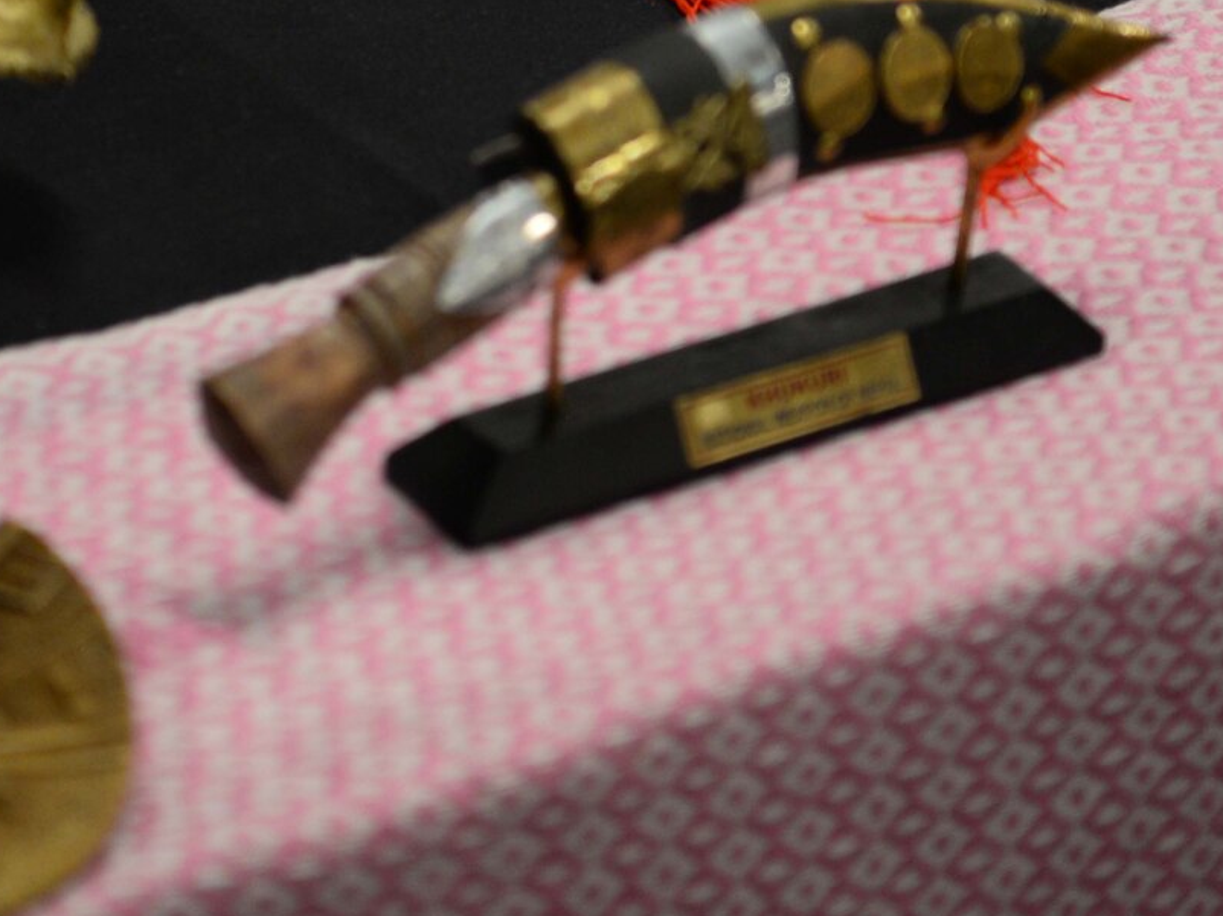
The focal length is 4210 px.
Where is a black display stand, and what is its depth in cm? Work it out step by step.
Position in the image: (644, 393)
Opposite edges: (400, 491), (1059, 302)
Size in pixels = √((1059 - 400)² + (491 - 302)²) = 686 px
Real size ≈ 19.6 cm
Distance from the camera = focal length × real size / size in pixels = 4210 × 19.6 / 686 = 120.3 cm
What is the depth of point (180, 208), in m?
1.309
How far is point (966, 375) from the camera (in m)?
1.241
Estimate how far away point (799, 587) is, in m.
1.179
